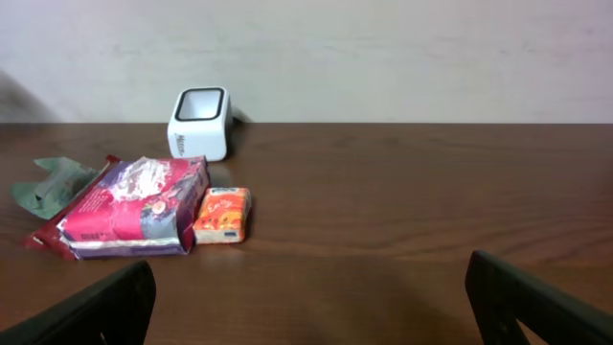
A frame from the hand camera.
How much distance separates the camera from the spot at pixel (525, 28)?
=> 19.5 in from the camera.
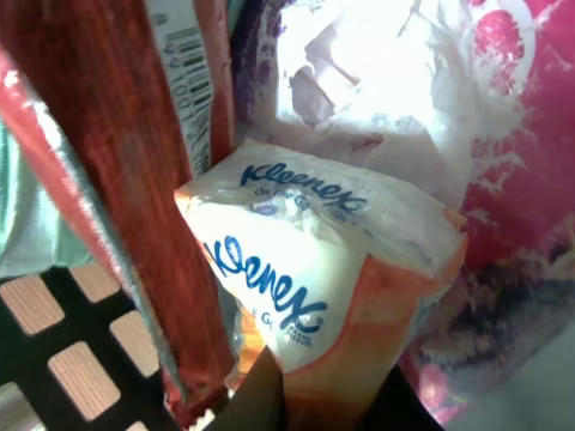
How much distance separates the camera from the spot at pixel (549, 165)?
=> 2.7 in from the camera.
